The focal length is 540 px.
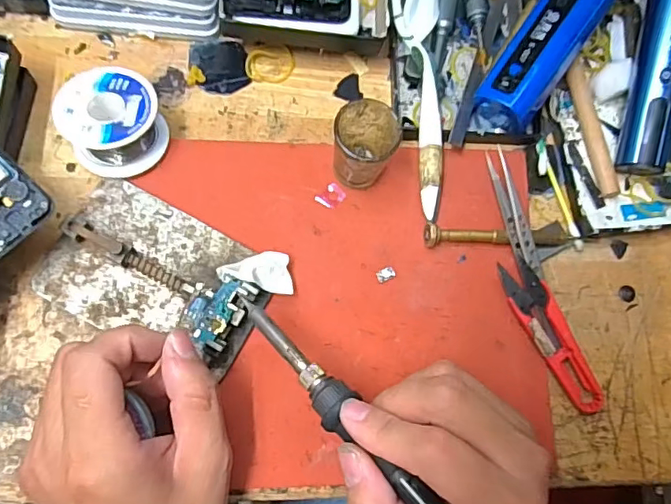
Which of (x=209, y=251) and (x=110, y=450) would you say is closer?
(x=110, y=450)

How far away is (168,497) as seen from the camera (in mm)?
224

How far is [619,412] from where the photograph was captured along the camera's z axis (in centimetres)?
31.8

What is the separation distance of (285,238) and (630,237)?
0.226 metres

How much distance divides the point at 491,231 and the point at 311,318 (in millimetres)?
122

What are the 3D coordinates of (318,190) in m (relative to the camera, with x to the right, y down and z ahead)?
(-0.010, -0.036, 0.335)

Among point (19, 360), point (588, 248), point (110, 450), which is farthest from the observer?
point (588, 248)

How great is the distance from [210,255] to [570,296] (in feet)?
0.734

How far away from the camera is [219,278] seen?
300mm

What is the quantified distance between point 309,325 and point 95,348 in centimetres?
12.2

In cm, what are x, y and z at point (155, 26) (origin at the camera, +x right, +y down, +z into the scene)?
(-11.0, -13.6, 35.0)

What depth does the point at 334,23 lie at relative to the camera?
13.34 inches

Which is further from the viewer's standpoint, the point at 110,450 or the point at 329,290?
the point at 329,290

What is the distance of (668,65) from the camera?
33.8cm

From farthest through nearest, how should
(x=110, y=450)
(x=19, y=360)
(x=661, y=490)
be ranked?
(x=661, y=490) → (x=19, y=360) → (x=110, y=450)

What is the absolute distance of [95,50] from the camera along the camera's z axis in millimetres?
352

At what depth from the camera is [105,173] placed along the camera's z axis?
321mm

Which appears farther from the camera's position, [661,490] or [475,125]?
[661,490]

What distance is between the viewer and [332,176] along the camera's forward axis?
0.339 m

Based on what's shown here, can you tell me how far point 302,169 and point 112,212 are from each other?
4.45 inches

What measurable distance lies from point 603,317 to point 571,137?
0.405 ft

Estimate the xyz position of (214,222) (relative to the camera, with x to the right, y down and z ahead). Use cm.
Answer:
(-7.0, -1.6, 31.9)

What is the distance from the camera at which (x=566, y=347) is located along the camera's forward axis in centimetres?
31.2
